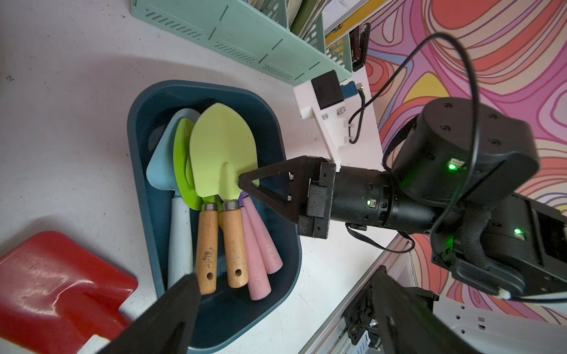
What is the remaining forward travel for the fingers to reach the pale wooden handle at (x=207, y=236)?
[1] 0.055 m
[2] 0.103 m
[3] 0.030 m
2
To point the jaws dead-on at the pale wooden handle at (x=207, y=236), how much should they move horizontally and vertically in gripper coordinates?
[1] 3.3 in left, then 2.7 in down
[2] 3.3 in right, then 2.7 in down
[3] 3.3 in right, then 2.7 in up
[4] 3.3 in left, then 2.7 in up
1
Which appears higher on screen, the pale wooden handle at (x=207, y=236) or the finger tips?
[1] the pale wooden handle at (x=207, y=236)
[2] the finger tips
1
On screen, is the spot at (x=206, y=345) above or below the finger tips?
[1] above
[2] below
2
